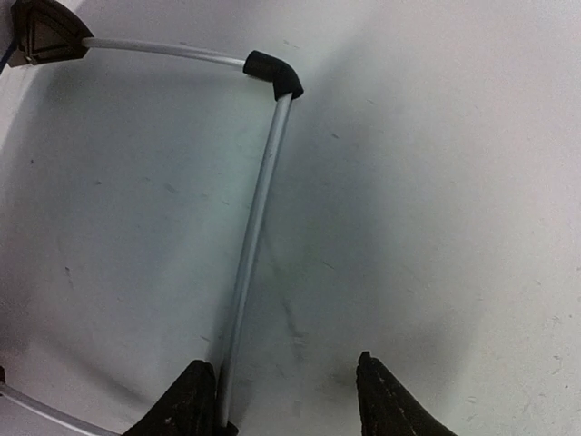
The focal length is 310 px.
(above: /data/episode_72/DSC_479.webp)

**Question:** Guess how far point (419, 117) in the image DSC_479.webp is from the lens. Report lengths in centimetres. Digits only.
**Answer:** 11.6

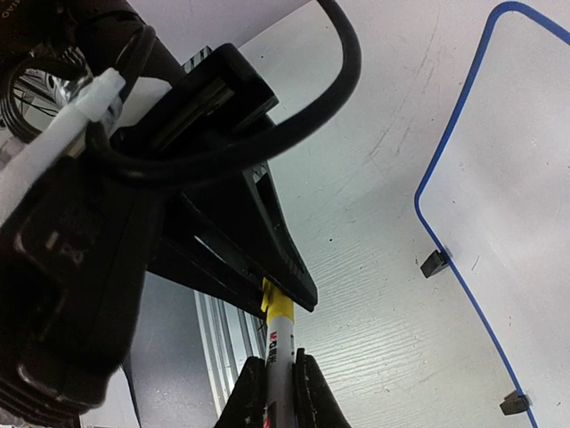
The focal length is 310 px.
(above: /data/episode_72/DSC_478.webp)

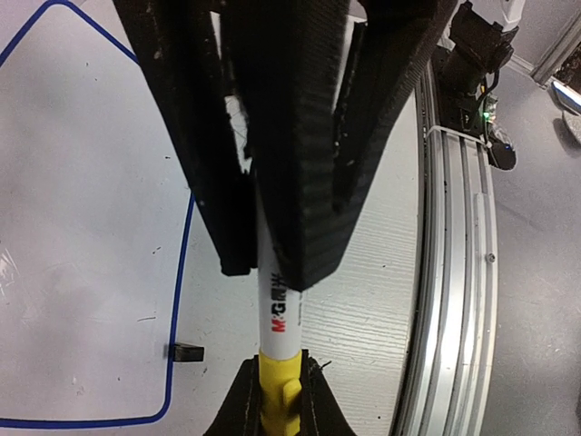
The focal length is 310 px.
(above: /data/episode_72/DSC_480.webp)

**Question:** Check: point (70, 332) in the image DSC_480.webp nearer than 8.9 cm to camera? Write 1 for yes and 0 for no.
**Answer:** 0

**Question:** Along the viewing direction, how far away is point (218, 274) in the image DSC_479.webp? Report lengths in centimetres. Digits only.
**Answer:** 10.3

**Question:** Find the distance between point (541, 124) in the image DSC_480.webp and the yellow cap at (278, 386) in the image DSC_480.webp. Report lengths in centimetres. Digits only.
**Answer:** 62.9

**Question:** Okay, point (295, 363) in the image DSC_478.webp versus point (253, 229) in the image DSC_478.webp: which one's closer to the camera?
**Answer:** point (295, 363) in the image DSC_478.webp

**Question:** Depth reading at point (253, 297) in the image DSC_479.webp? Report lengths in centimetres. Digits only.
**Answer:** 10.2

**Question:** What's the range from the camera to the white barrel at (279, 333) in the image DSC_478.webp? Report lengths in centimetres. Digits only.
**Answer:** 10.3

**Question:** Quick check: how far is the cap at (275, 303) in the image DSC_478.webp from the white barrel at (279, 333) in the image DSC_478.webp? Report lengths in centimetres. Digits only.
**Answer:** 1.8

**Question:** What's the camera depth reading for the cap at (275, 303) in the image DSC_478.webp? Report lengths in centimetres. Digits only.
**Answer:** 12.0

